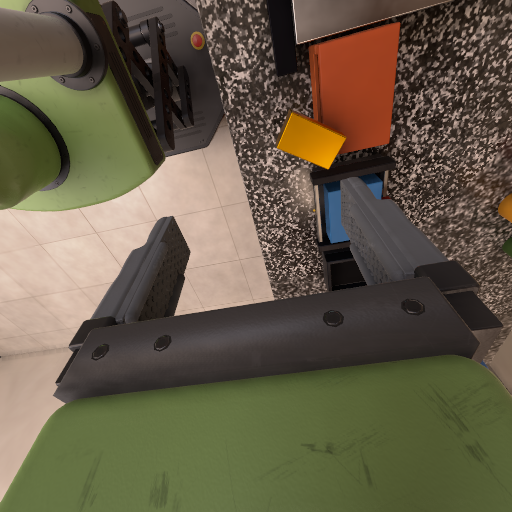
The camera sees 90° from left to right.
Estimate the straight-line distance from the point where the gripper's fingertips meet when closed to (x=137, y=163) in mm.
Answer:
336

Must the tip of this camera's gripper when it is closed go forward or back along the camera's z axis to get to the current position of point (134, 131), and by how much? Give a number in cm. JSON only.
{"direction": "forward", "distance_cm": 22.5}

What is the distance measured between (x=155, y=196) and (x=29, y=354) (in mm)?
2288

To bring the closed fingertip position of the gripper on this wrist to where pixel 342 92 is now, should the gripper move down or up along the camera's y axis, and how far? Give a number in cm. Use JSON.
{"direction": "up", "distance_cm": 19.9}

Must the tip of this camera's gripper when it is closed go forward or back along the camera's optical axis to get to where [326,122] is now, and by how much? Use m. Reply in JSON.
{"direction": "forward", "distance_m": 0.219}

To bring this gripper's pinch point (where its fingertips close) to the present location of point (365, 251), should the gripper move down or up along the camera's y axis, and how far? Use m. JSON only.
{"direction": "down", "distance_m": 0.020}

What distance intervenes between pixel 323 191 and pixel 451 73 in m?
0.245

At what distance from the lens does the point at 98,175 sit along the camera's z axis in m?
0.414

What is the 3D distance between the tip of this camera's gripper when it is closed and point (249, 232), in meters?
1.512

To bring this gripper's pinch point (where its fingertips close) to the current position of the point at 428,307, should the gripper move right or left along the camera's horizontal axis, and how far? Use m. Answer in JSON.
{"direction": "right", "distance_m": 0.037}

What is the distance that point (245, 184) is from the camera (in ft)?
1.610

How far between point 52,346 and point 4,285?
32.10 inches

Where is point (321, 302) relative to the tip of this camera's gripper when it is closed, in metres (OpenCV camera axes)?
(0.015, 0.033, -0.087)

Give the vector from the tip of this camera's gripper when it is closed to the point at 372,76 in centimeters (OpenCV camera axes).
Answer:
(15.1, -21.3, 18.4)

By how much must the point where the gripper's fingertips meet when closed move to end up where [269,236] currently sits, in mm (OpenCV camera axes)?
(28, -21, 413)

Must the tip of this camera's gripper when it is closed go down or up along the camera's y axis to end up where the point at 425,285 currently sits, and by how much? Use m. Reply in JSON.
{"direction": "down", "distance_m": 0.029}

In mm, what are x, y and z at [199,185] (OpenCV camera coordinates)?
(-321, -400, 1460)

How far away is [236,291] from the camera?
1994 mm

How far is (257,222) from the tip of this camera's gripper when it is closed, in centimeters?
39.4

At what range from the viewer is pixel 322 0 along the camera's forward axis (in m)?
0.314
